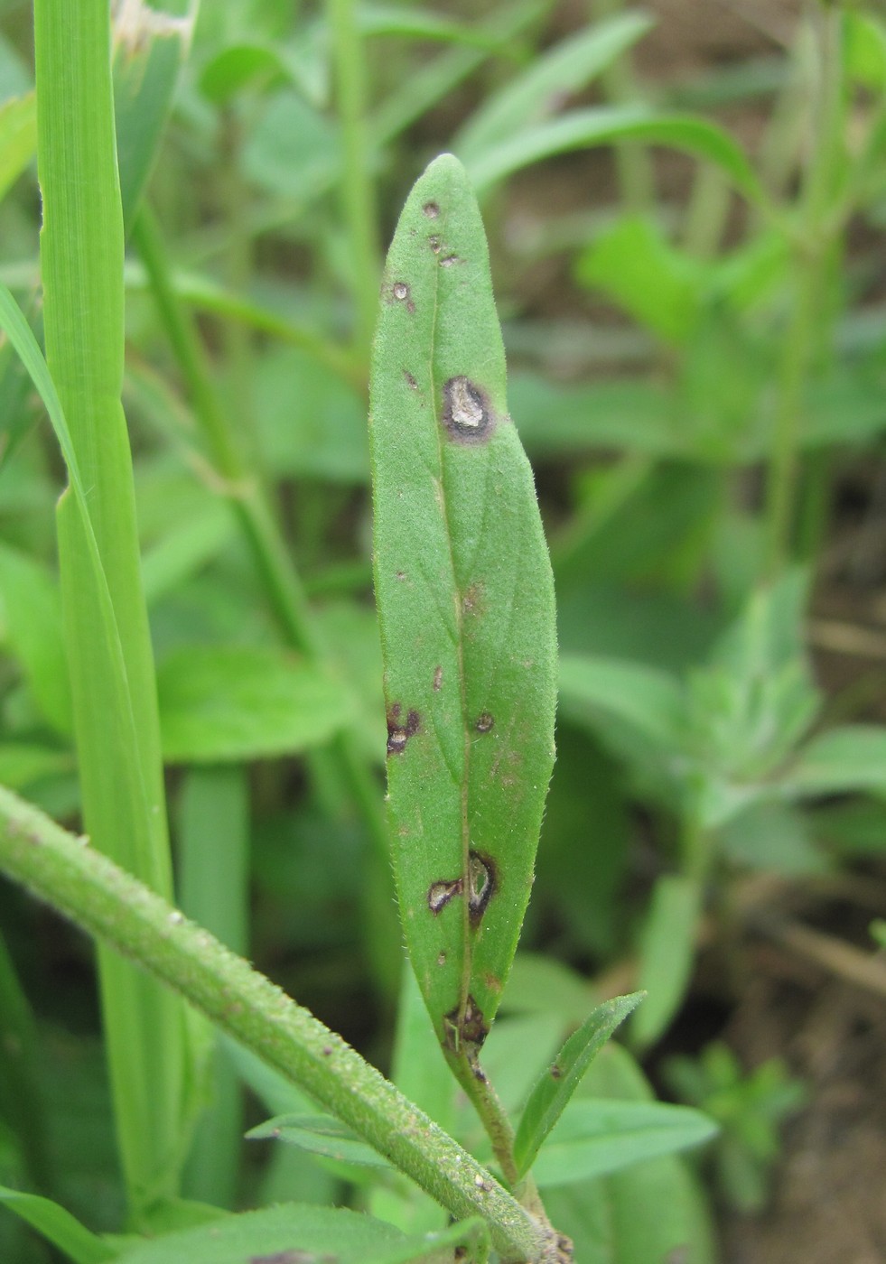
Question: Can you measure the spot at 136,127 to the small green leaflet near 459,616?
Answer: 4.3 cm

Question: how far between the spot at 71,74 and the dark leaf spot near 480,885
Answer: 5.0 cm

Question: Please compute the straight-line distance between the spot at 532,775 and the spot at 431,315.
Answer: 2.6 cm

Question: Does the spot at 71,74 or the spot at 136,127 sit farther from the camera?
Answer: The spot at 136,127

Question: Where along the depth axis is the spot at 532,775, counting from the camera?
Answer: 9.4 cm

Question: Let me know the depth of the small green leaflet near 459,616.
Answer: 9.5 cm

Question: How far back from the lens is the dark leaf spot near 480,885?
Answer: 9.6 cm

